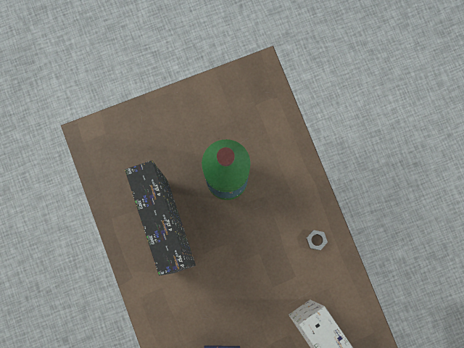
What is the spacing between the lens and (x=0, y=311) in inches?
86.18

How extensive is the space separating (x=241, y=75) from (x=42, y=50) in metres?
1.162

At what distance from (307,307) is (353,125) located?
3.736ft

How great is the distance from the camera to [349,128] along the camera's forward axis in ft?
7.471

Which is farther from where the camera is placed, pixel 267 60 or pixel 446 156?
pixel 446 156

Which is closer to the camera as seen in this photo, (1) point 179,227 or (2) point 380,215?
(1) point 179,227

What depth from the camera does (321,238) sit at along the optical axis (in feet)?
4.483

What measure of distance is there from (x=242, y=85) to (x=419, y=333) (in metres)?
1.222

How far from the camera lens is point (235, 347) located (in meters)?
1.313

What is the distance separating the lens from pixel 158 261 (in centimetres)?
109.0

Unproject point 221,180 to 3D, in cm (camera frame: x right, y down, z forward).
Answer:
(-1.9, 1.2, 113.7)

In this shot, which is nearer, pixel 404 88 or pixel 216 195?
pixel 216 195

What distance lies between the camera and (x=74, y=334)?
7.147 ft

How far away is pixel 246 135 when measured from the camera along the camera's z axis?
1.402 m

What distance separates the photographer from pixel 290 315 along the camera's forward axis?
1313 millimetres

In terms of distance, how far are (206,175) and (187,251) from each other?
0.562 feet

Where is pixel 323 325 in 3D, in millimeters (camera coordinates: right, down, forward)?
(162, 268, 1135)

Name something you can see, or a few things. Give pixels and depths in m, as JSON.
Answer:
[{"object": "box", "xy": [159, 218], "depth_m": 1.100}]
